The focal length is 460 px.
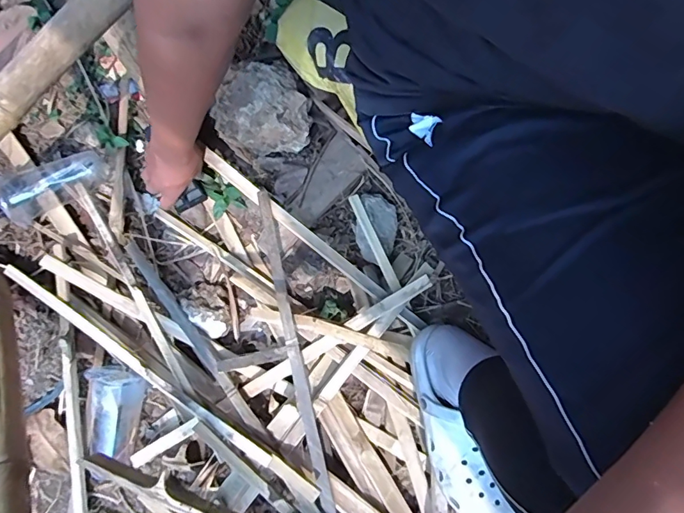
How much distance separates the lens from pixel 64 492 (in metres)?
0.693

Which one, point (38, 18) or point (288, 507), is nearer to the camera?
point (288, 507)

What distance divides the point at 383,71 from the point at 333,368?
0.451 m

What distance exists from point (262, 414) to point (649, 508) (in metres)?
0.564

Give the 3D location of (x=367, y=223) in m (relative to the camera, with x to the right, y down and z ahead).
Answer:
(0.040, -0.053, 0.736)

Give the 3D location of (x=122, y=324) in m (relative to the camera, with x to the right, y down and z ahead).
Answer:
(-0.353, 0.109, 0.722)

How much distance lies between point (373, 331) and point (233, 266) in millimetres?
249

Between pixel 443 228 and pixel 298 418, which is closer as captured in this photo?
pixel 443 228

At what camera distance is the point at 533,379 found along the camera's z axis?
0.291 m

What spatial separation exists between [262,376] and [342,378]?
4.74 inches

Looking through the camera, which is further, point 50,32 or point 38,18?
point 38,18

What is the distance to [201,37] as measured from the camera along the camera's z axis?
0.376 metres

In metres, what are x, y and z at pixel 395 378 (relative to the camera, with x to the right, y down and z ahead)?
(0.081, 0.187, 0.706)

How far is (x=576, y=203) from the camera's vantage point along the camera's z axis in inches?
11.34

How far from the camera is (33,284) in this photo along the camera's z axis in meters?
0.705

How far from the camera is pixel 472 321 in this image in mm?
732

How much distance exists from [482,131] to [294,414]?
0.489m

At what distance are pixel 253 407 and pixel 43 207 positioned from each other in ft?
1.590

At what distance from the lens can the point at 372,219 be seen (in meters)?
0.739

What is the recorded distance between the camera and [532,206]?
306 mm

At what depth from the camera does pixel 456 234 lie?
0.357 metres

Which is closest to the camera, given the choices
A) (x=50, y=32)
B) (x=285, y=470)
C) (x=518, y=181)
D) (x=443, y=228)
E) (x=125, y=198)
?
(x=518, y=181)

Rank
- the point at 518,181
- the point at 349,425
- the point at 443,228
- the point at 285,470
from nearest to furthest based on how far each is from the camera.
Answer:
the point at 518,181
the point at 443,228
the point at 285,470
the point at 349,425
